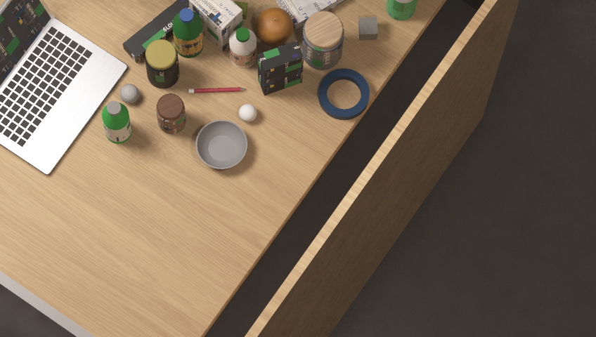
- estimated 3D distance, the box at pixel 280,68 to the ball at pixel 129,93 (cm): 35
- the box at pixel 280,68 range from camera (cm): 483
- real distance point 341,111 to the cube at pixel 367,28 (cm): 20
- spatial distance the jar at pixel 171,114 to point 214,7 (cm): 25
